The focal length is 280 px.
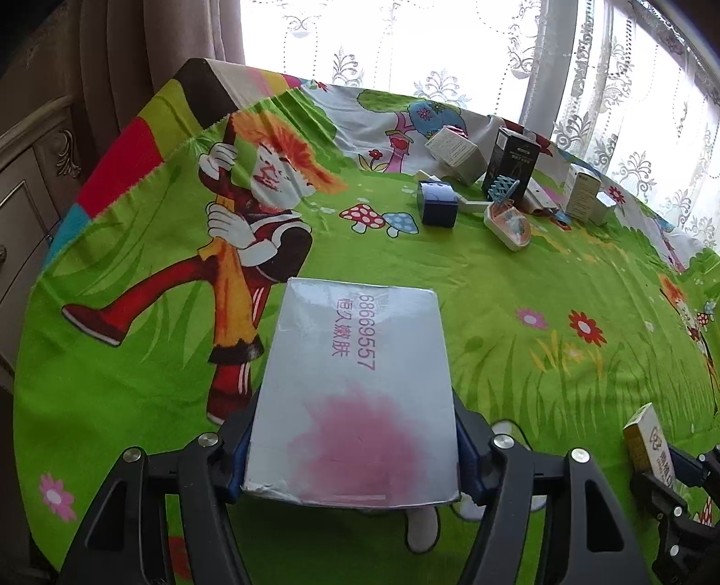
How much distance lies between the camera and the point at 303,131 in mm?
270

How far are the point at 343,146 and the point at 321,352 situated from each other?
0.956 feet

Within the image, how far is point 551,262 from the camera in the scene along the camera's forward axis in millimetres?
215

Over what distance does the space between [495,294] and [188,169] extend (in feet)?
0.735

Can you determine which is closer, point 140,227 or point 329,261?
point 140,227

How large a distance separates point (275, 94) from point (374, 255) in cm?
21.9

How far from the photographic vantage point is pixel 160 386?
103 mm

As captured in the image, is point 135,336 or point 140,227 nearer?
point 135,336

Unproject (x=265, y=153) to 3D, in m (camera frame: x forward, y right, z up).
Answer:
(0.208, -0.078, 0.117)

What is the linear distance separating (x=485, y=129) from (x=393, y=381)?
0.437 metres

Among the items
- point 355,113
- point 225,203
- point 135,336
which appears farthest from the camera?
point 355,113

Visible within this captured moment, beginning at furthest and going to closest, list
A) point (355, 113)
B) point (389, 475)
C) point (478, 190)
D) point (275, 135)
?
point (355, 113)
point (478, 190)
point (275, 135)
point (389, 475)

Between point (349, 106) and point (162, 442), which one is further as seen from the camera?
point (349, 106)

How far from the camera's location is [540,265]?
210mm

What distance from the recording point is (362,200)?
0.245 metres

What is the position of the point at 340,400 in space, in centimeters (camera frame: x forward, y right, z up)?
(8.3, -0.6, -3.3)

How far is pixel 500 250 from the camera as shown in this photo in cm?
21.6

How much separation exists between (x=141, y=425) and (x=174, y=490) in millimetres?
48

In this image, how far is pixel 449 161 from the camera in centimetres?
28.1

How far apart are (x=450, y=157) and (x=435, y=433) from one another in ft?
0.961

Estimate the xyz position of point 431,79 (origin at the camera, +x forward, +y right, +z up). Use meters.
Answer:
(0.400, 0.131, 0.392)

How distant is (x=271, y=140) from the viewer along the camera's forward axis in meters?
0.217

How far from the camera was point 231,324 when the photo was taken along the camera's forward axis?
0.144 m
